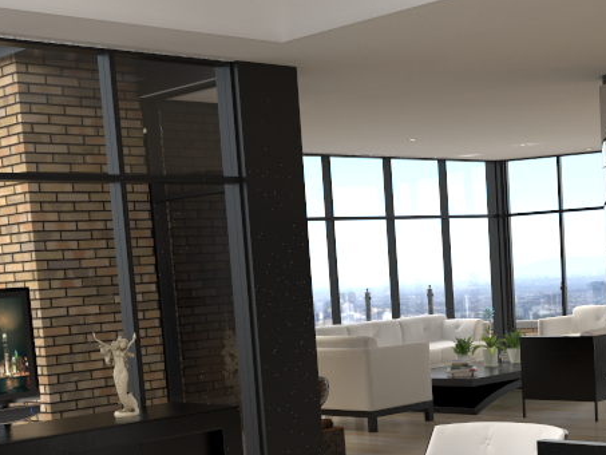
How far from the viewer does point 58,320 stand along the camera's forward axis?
664 cm

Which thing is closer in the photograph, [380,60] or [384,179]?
[380,60]

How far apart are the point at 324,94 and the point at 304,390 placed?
2467 mm

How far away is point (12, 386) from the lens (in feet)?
19.3

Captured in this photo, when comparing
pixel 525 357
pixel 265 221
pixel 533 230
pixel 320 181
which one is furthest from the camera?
pixel 533 230

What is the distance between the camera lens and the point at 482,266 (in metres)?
15.3

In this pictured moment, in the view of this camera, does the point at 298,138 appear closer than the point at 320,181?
Yes

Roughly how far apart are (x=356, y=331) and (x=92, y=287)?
21.9 feet

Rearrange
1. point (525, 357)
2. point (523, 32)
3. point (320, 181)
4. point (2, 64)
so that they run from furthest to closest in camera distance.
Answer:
point (320, 181), point (525, 357), point (523, 32), point (2, 64)

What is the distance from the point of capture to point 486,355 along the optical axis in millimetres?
12150

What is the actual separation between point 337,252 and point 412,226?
4.27 feet

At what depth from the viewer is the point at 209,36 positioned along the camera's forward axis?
6.77 meters

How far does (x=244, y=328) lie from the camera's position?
7503 millimetres

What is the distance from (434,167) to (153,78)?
797cm

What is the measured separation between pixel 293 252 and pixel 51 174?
1.72 m

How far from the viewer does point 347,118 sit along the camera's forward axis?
34.5ft

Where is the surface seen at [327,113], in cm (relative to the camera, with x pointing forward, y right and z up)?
(1011, 21, 93)

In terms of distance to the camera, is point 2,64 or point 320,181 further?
point 320,181

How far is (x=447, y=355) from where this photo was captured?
43.5 ft

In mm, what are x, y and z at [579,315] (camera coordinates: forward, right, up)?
(13809, 3270, -1011)

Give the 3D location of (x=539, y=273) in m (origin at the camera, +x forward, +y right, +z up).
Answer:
(15.35, 3.08, -0.58)

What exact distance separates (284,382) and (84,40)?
7.76ft

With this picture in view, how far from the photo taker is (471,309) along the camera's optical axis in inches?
595
